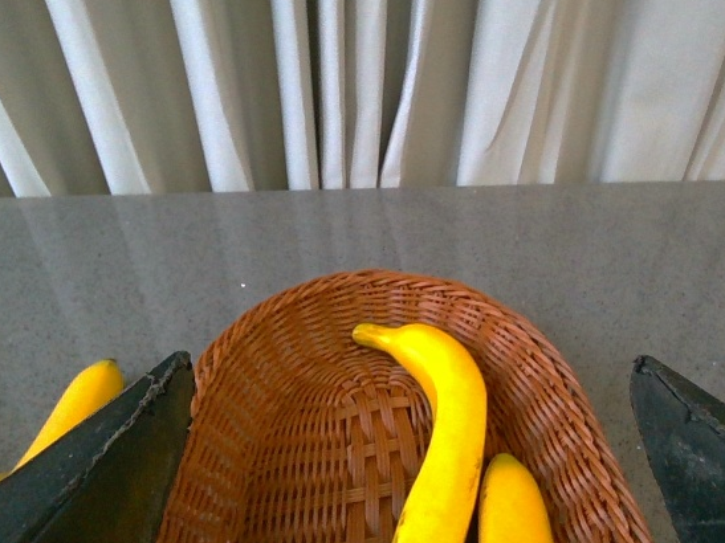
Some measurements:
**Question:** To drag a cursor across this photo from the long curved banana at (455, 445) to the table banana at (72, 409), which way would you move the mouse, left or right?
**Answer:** left

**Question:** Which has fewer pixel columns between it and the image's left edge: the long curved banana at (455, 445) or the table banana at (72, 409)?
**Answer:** the table banana

